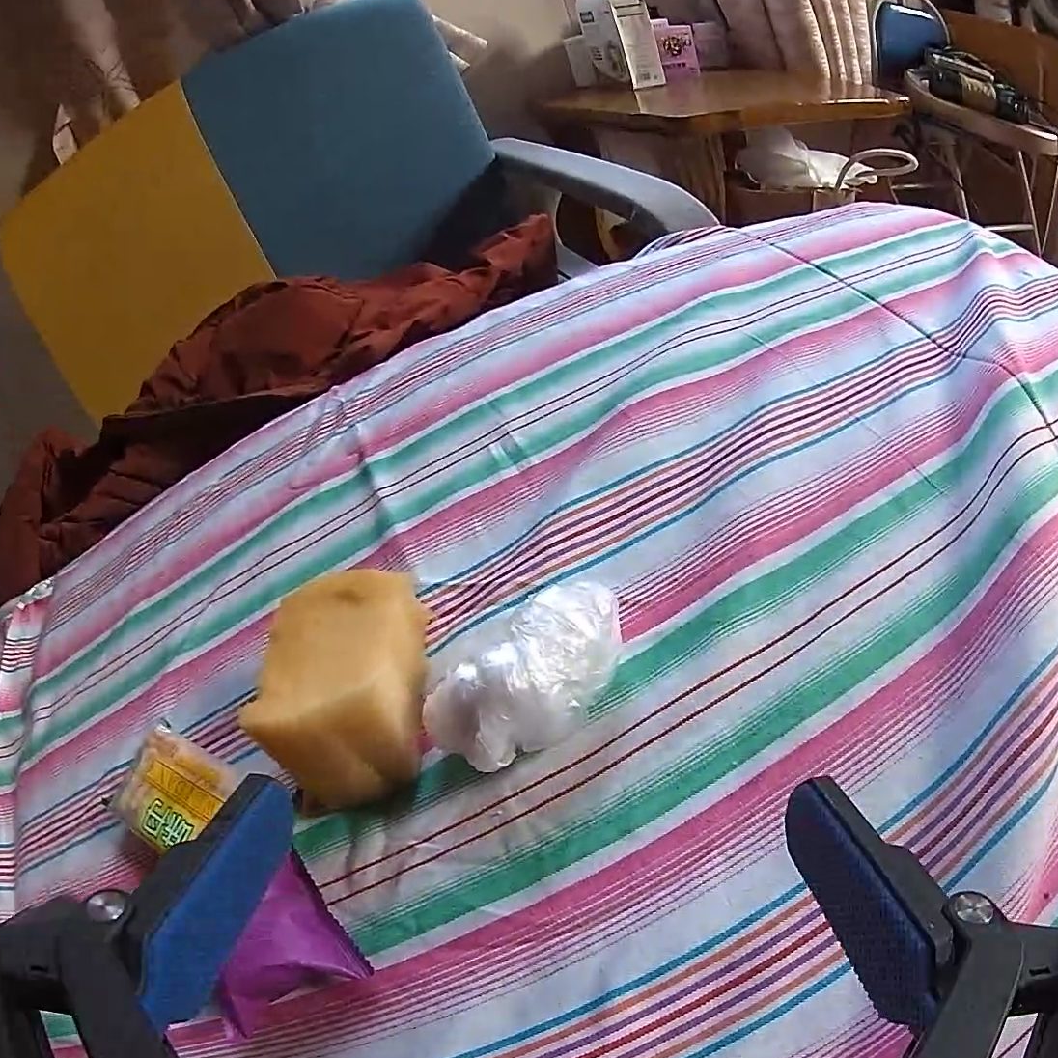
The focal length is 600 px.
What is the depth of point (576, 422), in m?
0.298
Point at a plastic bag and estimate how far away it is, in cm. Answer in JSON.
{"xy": [516, 698], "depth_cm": 18.5}
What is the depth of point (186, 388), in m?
0.450
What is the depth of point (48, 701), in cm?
29.4
